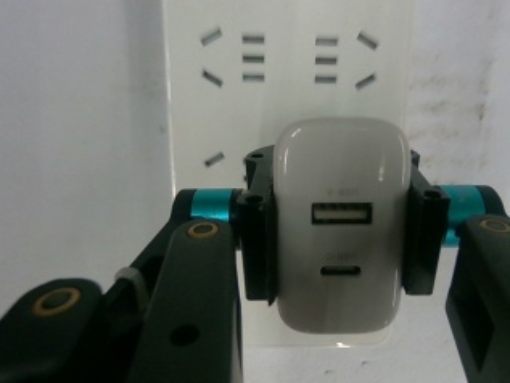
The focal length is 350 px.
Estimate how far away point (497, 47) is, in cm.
15.1
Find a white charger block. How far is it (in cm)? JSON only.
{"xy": [341, 156], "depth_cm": 8.7}
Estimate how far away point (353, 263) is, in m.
0.092
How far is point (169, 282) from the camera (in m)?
0.060
